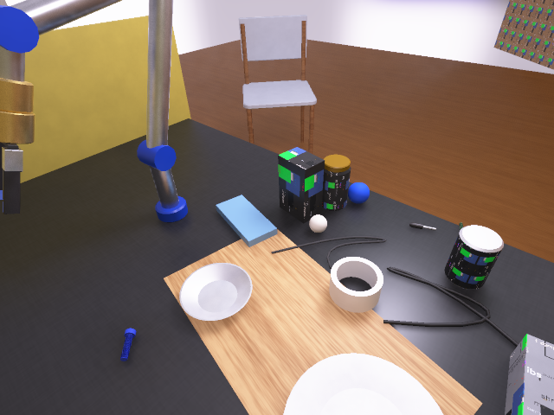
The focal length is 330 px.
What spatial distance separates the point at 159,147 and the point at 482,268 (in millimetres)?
696

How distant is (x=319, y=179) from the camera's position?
79.1 centimetres

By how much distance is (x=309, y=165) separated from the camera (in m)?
0.751

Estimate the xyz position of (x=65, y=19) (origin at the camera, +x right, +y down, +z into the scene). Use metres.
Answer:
(-0.336, -0.299, 0.530)

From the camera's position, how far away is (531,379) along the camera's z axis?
45.6 cm

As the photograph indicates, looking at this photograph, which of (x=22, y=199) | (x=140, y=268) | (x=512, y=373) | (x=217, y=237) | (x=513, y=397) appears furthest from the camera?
(x=22, y=199)

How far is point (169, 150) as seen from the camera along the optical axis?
759mm

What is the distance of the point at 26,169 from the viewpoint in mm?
1024

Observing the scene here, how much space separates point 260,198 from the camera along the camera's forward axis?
3.033 ft

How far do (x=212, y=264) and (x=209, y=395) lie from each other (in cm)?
25.2

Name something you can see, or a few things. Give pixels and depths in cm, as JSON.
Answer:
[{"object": "ball", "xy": [358, 193], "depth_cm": 85.4}, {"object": "bolt", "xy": [127, 343], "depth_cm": 57.3}]

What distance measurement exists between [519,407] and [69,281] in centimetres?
81.1

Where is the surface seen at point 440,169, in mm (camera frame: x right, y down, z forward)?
(1068, -252, 2186)

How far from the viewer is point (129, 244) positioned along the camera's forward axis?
2.602ft

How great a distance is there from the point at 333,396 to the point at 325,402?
0.054 feet

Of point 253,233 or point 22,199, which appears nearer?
point 253,233

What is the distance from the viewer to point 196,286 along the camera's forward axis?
2.205 feet

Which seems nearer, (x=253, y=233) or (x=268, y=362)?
(x=268, y=362)
